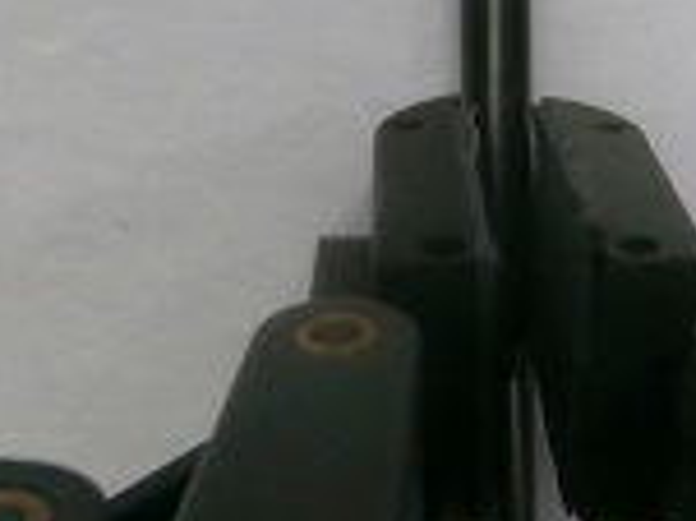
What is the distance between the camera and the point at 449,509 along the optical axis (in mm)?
85

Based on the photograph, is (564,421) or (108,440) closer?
(564,421)

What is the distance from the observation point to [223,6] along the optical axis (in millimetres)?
107

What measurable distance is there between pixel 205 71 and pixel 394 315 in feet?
0.143

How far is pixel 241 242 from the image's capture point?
10.8cm

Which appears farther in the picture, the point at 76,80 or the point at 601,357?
the point at 76,80

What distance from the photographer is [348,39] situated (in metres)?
0.107

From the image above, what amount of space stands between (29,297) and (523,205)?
0.052 metres

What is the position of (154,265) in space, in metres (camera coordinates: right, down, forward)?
(-0.020, 0.001, 0.108)

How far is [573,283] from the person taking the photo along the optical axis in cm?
8.0

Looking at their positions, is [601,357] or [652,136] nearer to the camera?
[601,357]

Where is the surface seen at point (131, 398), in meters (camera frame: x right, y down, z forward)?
(-0.023, 0.015, 0.108)

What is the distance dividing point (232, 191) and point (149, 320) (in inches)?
0.64

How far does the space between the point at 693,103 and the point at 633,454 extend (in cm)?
4.5

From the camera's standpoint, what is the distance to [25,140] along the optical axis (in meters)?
0.108

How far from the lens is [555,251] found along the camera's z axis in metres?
0.088

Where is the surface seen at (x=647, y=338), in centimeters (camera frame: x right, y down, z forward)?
(2.4, 0.6, 7.7)

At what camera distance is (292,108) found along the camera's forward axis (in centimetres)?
10.7

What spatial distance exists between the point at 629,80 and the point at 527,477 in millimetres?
44

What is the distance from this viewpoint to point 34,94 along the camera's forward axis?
0.108 m
